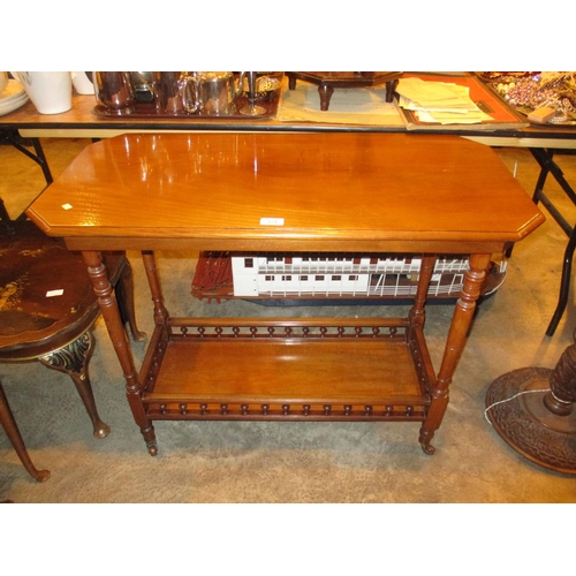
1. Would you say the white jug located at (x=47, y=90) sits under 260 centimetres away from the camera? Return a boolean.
true
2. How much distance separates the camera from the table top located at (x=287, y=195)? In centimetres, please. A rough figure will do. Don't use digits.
one hundred thirty-nine centimetres
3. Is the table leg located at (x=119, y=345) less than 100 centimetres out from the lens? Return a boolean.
false
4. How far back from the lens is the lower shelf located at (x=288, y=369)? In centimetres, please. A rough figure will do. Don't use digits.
one hundred seventy-seven centimetres
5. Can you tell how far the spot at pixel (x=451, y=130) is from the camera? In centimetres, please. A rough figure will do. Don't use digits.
one hundred sixty-three centimetres
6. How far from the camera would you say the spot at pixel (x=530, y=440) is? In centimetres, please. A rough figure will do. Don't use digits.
one hundred seventy-two centimetres
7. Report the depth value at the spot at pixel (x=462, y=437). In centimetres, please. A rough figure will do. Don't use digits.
one hundred seventy-six centimetres
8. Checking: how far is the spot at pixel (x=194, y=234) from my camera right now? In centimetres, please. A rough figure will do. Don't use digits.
one hundred thirty-two centimetres
